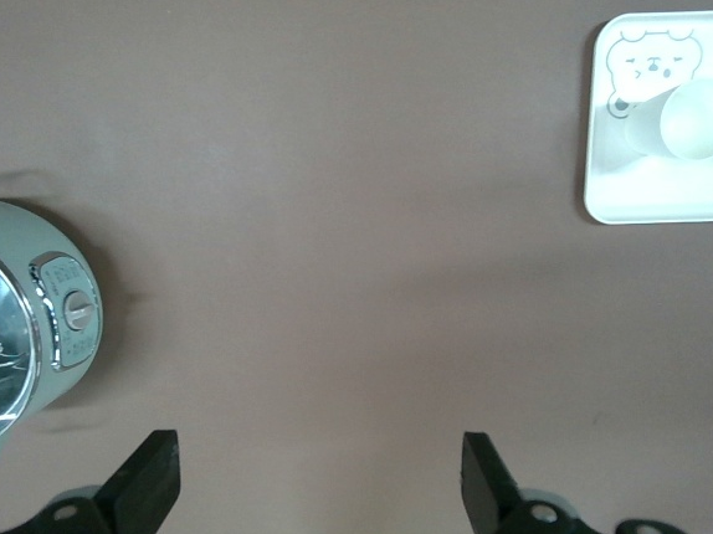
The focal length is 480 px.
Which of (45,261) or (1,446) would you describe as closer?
(45,261)

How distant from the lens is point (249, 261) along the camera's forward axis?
0.566 m

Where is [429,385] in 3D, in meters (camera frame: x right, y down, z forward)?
(0.090, 0.148, 0.596)

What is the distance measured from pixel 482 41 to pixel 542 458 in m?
0.511

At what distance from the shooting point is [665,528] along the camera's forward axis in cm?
9.9

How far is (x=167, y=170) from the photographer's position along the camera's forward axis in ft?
1.790

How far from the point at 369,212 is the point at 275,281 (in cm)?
13.7

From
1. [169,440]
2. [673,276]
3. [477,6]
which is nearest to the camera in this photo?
[169,440]

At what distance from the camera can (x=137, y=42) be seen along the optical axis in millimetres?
520

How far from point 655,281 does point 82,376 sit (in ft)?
2.329

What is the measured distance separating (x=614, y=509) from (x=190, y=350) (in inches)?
23.20

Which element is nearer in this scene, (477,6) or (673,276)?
(477,6)

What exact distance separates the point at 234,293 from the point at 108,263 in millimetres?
152

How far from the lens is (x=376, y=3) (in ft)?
1.692

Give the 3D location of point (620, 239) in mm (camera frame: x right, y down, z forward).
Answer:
(309, -33, 565)

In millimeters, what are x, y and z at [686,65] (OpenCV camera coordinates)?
(358, -219, 528)

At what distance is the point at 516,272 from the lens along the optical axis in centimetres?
57.1

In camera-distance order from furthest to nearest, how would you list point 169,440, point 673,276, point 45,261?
1. point 673,276
2. point 45,261
3. point 169,440

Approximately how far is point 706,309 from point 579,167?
24.0 centimetres

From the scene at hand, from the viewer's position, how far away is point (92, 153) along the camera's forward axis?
21.32 inches

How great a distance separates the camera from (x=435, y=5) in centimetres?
51.7

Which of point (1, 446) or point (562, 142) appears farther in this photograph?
point (1, 446)

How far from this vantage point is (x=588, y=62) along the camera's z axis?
529 millimetres
